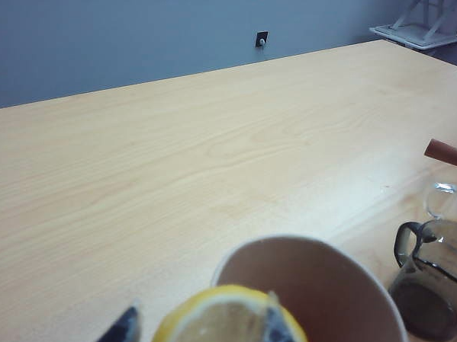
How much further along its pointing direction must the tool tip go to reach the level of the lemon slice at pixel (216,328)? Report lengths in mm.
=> 8mm in the pointing direction.
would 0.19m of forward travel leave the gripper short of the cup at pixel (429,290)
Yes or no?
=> no
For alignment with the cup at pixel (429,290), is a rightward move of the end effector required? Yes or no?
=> yes
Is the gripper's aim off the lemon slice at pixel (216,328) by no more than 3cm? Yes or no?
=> yes
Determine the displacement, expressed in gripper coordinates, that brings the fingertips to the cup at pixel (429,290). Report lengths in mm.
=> Move 131mm to the right, 85mm down and 94mm forward.
